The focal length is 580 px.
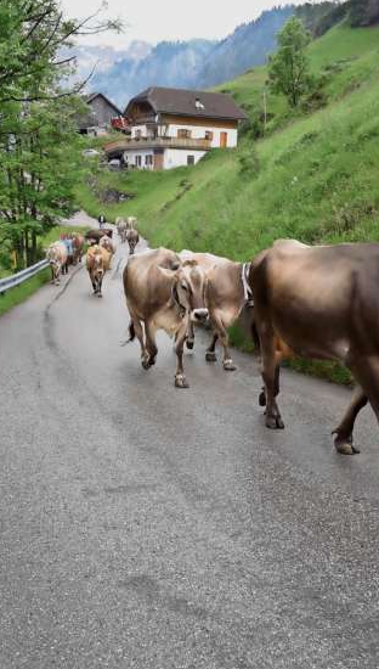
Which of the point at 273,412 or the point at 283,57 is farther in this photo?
the point at 283,57

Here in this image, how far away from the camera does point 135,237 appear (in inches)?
1359

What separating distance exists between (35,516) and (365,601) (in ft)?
7.96

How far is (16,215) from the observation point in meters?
25.2

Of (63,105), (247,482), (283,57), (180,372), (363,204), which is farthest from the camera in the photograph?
(283,57)

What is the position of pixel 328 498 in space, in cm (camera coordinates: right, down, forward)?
(116, 136, 478)

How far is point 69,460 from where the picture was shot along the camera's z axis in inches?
216

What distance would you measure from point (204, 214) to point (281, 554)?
2305 centimetres

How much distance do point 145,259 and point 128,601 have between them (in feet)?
24.7

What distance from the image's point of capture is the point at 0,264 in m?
25.1

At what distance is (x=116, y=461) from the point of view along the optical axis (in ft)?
18.1

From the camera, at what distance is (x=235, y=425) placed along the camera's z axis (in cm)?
672

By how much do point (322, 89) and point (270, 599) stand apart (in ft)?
123

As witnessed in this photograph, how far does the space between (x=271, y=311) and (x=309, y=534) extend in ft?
9.60

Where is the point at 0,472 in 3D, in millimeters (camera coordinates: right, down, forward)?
(-1706, 1245, 5170)

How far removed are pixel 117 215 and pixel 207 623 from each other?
5904 cm

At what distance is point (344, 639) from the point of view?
3064 millimetres

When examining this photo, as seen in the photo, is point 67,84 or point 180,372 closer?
point 180,372

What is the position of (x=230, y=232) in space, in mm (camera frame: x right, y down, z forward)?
(1279, -3189, 18224)

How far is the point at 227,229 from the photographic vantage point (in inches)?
741

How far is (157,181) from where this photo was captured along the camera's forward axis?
225 feet

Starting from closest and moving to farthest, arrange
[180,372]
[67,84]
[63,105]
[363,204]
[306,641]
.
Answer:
[306,641], [180,372], [363,204], [67,84], [63,105]
